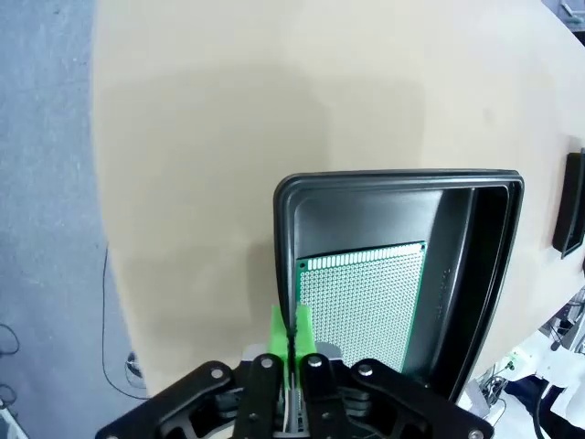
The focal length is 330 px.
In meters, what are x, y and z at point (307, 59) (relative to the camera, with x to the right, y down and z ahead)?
(0.009, -0.101, 0.187)

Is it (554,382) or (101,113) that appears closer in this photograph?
(101,113)

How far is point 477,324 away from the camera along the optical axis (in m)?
0.169

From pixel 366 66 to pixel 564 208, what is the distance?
17.91 inches

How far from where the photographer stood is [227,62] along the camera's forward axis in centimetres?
16.8

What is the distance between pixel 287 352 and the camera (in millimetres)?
118

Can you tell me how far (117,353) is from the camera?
1106 millimetres

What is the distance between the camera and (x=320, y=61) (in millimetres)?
190

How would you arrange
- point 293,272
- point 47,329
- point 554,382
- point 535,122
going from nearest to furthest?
point 293,272, point 535,122, point 554,382, point 47,329

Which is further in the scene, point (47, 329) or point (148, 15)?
point (47, 329)

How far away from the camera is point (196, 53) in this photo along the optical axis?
0.523 feet

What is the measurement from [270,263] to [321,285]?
0.231ft

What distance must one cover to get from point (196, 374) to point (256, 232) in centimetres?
12.2

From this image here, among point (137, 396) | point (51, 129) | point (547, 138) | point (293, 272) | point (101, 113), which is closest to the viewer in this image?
point (293, 272)

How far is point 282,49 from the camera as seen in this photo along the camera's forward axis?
178 mm

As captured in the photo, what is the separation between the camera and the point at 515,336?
48.3cm

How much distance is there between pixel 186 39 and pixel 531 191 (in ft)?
1.398

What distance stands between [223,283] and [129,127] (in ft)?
0.370

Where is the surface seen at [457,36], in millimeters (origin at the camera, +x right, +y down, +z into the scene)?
(144, -164, 229)

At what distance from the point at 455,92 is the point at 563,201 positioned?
0.355 meters

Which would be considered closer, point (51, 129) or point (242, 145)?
point (242, 145)

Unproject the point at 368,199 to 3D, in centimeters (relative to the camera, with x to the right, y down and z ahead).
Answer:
(3.5, -1.1, 15.0)

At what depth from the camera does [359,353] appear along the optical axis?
0.179 meters
